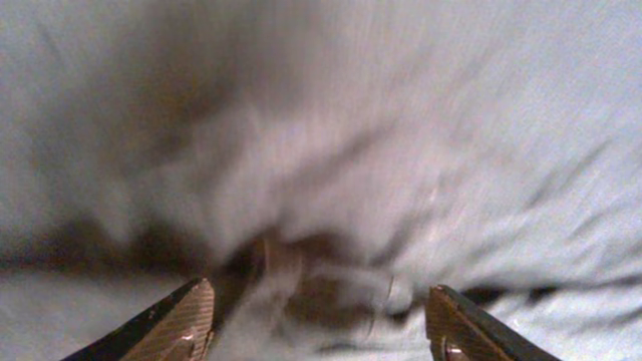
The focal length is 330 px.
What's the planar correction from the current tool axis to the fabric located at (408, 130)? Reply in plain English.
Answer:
To point right at the fabric, I need to shift 4 cm to the right and 3 cm up.
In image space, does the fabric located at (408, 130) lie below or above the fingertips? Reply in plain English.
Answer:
The fabric located at (408, 130) appears above the fingertips in the image.
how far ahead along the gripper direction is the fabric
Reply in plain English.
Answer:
Along where the gripper points, the separation between its tips and the fabric is 7 cm.
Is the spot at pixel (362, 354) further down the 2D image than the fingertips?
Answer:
Yes.
